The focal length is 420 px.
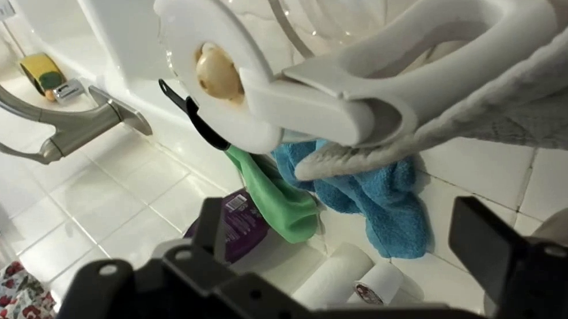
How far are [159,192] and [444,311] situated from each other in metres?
0.71

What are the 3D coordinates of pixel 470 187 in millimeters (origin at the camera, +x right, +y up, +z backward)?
(152, -23, -354)

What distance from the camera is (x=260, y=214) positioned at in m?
0.60

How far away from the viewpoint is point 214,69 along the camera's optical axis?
22.5 centimetres

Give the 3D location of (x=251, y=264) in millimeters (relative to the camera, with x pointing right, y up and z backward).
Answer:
(-49, -157, -628)

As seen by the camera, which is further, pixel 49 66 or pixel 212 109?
pixel 49 66

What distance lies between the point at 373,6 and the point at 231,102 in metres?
0.14

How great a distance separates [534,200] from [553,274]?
248mm

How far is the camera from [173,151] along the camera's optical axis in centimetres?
80.7

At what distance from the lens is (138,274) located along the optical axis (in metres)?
0.11

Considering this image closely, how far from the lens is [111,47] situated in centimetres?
83.8

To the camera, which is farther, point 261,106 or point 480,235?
point 261,106

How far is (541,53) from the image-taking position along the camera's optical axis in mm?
135

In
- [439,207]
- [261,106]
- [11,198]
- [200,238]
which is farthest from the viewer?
[11,198]

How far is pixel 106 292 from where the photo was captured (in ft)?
0.32

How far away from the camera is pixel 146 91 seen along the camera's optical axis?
2.571 feet

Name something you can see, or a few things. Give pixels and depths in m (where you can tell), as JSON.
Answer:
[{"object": "mat", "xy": [540, 104]}, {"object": "faucet", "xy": [74, 121], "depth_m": 0.809}]

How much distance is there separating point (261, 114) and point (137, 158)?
695 millimetres
